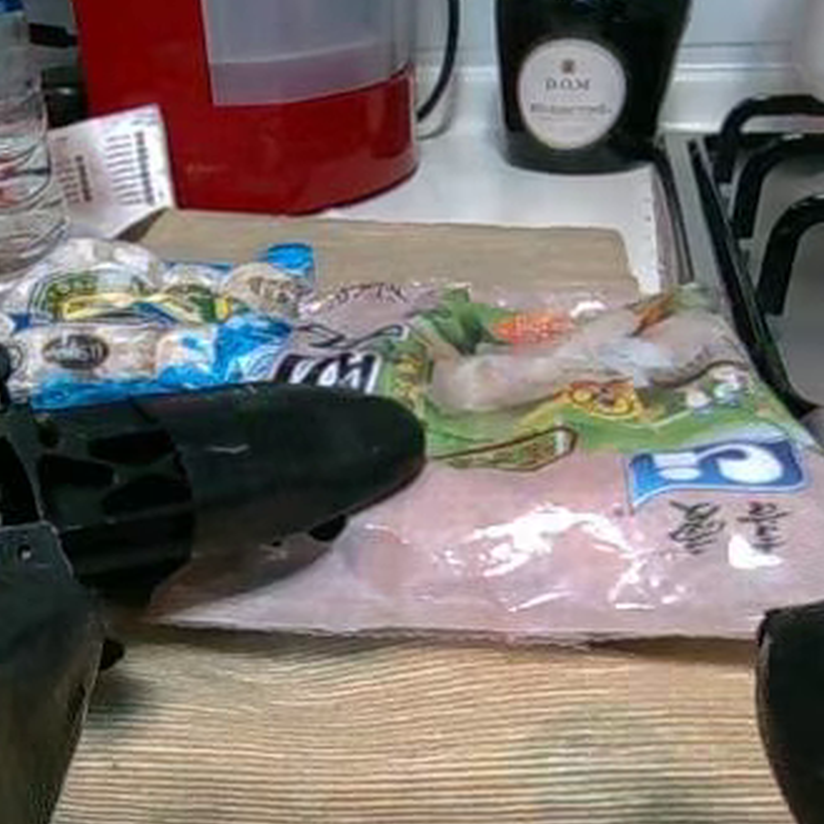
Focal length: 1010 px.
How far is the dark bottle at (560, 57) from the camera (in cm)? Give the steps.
Real size ≈ 9.0 cm
Edges: (499, 57), (674, 57)
Apparent size = 674 − 499 = 175 px
Depth = focal length × real size / apparent size = 1010 × 9.0 / 175 = 51.9 cm
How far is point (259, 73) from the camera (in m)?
0.461
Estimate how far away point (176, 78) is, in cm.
46.4
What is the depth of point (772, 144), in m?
0.401
